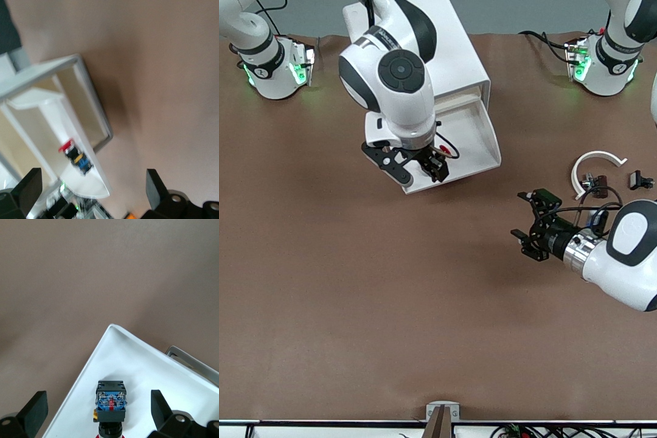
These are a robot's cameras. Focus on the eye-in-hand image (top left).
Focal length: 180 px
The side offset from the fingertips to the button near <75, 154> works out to 2.1 in left.
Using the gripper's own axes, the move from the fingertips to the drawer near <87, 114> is 1.8 in left, 0.7 in up and 15.8 in forward.
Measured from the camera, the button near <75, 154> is 14.9 in away.
